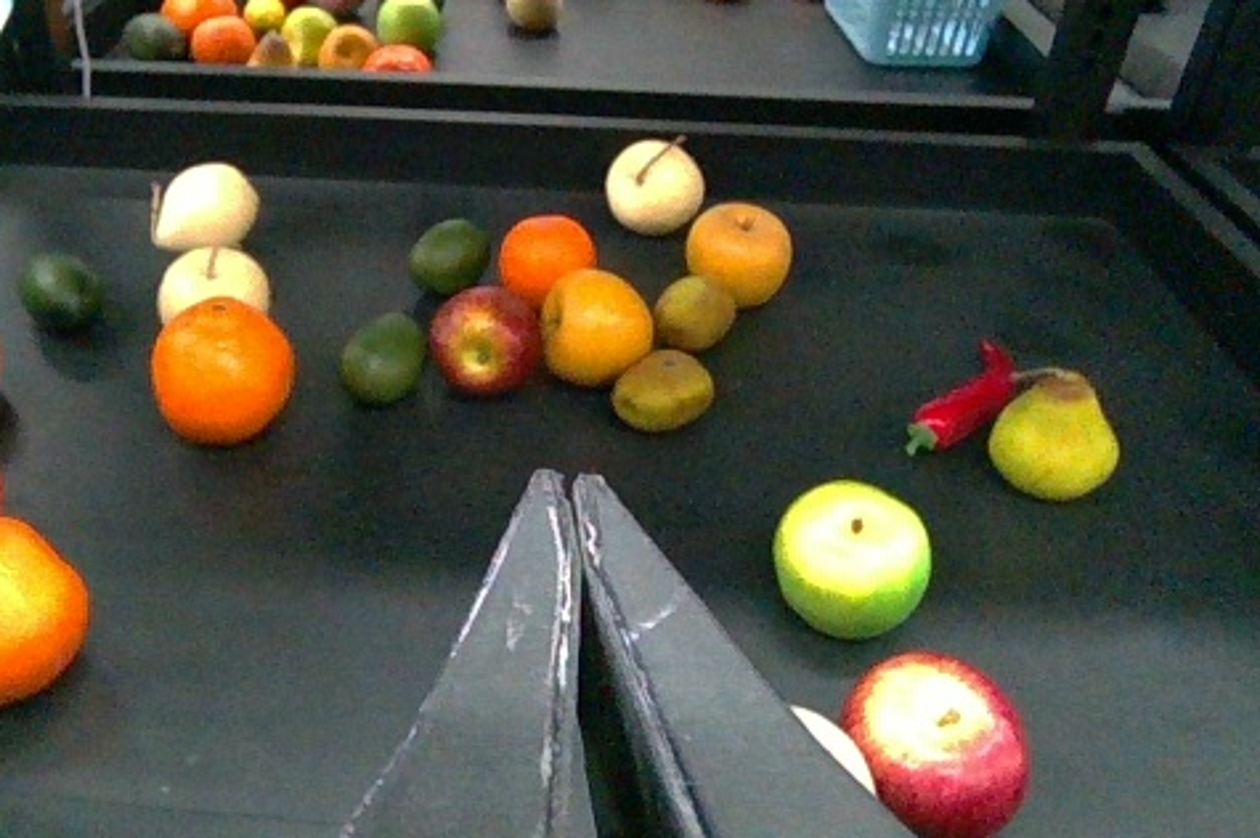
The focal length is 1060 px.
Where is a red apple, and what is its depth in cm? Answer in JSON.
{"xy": [945, 743], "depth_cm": 46.8}
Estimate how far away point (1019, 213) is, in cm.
103.9
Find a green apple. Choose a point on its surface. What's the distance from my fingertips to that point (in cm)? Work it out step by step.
Where the fingertips would meet: pixel (556, 512), depth ≈ 10.0 cm
Green apple: pixel (852, 555), depth ≈ 57.1 cm
Ahead = object depth − fingertip depth = 57.1 − 10.0 = 47.1 cm
Right of the fingertips ≈ 19.8 cm
Down from the fingertips ≈ 12.9 cm
Straight-line distance = √(ahead² + right² + down²) = √(47.1² + 19.8² + 12.9²) = 52.7 cm
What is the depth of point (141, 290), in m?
0.895
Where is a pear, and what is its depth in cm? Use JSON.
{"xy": [1057, 438], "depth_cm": 66.2}
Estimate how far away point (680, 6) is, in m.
1.656
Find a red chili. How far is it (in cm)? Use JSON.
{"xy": [966, 404], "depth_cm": 73.8}
